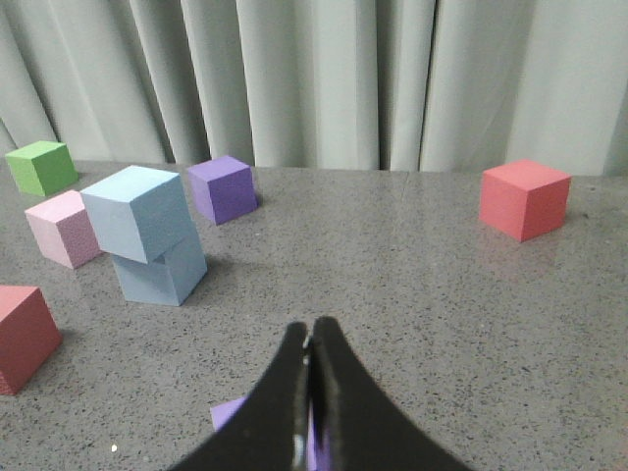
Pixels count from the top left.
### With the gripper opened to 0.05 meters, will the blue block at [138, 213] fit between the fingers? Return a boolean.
false

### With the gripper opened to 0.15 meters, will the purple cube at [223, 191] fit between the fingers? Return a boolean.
true

